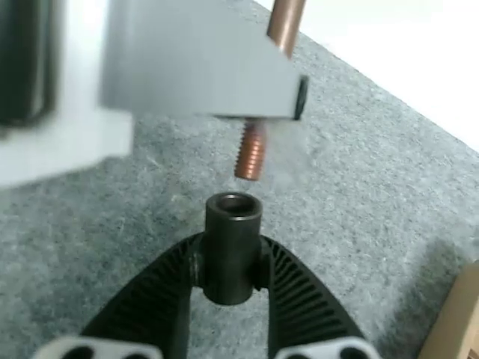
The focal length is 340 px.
Q: Roughly how long would you say the dark sleeve is, in inches?
A: 1.5in.
Q: What is the depth value of the dark sleeve, in inches?
A: 4.2in.
Q: What's the grasp width for the dark sleeve, in inches?
A: 0.8in.
